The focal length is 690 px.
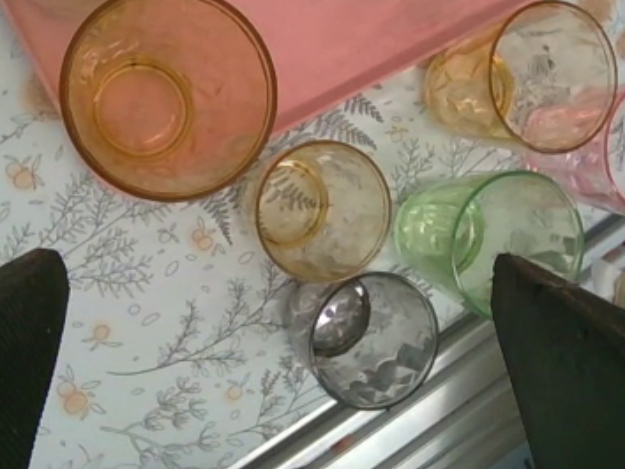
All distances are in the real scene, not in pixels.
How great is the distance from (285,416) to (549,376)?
1.108ft

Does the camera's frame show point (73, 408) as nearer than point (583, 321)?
No

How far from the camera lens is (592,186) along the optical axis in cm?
41.7

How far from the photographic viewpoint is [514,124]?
457mm

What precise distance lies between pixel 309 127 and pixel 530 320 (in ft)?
1.02

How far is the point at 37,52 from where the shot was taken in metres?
0.36

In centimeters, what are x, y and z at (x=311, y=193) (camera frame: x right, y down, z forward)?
(-0.1, -2.6, 42.7)

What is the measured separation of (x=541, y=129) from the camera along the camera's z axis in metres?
0.43

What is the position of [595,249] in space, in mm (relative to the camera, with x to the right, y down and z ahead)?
(201, 10, 507)

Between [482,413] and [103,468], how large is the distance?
25.3 centimetres

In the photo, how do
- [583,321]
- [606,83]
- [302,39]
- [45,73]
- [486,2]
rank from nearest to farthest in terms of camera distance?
[583,321] → [45,73] → [606,83] → [302,39] → [486,2]

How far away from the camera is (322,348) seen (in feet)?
1.44

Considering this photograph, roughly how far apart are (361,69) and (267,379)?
0.20 metres

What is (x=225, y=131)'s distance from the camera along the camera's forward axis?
31.6 cm

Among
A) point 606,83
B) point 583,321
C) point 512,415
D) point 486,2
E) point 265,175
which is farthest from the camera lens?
point 512,415

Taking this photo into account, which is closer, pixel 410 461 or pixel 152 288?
pixel 152 288

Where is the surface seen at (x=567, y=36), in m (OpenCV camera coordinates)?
(0.148, -0.116, 0.401)

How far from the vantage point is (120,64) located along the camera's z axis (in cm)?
37.1

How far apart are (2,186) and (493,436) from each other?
1.180 feet

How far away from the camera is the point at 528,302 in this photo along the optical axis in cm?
13.1

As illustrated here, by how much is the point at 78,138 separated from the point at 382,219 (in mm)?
170

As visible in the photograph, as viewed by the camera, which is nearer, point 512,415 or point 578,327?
point 578,327

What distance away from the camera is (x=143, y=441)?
16.26 inches
